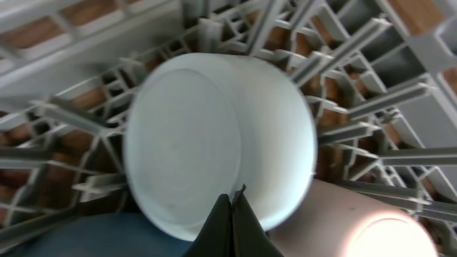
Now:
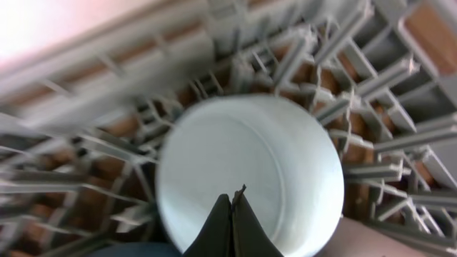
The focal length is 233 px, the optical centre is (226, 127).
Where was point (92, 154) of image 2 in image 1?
[55, 129]
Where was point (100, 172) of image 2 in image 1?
[67, 149]
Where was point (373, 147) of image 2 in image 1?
[347, 111]
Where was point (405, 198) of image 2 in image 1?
[375, 159]
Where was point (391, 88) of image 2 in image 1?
[363, 51]
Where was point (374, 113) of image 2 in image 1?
[348, 79]
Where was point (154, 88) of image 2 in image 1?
[119, 55]
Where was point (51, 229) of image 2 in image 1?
[13, 209]
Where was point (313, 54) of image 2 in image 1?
[288, 19]
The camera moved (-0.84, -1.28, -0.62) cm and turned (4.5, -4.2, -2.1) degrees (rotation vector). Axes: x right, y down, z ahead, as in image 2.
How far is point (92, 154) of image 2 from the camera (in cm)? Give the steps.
In image 1: (55, 129)
Lens distortion: small
Corrected for the turn = (55, 129) rotated by (-4.5, 4.2, 2.1) degrees = (79, 141)
Shift in x = 79 - 92 = -13 px
Pixels from centre = 79 - 226 = -147 px
Depth = (focal length · move right - pixels from centre · move ahead) / shift = (233 · (-0.84) - (-147) · (-0.62)) / (-13) = (-195.72 - 91.14) / (-13) = -286.86 / (-13) = 22.1 cm
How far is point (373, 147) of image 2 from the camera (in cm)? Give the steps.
In image 1: (347, 111)
Lens distortion: small
Corrected for the turn = (347, 111) rotated by (-4.5, 4.2, 2.1) degrees = (370, 134)
Shift in y = 134 - 147 = -13 px
Pixels from centre = 134 - 127 = 7 px
Depth = (focal length · move down - pixels from centre · move ahead) / shift = (233 · (-1.28) - 7 · (-0.62)) / (-13) = (-298.24 - (-4.34)) / (-13) = -293.9 / (-13) = 22.6 cm
